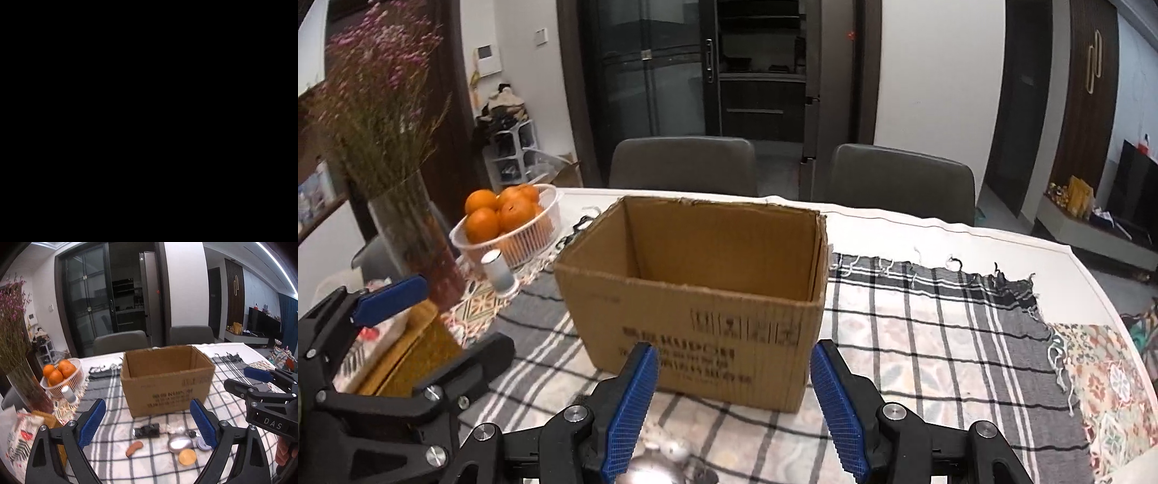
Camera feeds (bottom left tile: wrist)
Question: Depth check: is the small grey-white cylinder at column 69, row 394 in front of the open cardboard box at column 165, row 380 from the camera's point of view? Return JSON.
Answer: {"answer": false}

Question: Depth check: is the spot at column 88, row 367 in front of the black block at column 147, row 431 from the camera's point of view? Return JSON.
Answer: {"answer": false}

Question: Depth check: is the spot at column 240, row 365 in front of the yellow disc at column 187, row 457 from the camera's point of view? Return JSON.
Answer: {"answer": false}

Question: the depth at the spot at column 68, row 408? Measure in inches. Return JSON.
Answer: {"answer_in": 13.9}

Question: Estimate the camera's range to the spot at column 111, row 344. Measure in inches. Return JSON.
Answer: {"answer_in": 28.1}

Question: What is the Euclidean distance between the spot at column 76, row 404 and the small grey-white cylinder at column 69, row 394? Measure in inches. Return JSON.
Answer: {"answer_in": 1.9}

